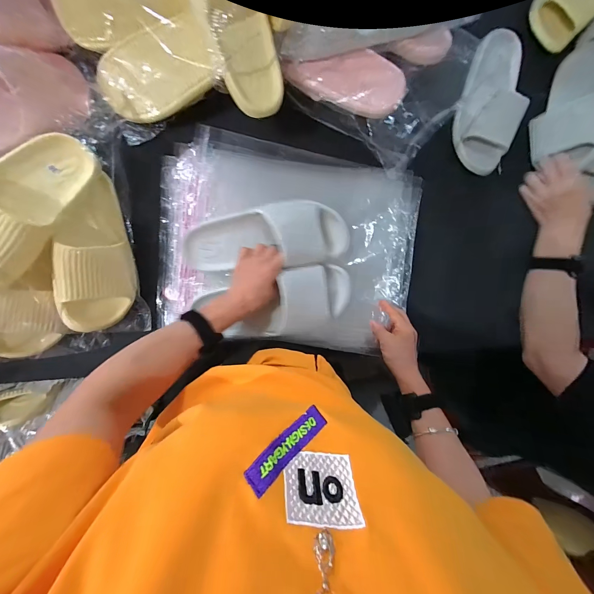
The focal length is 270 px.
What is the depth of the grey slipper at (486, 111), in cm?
52.2
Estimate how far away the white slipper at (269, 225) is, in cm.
45.9
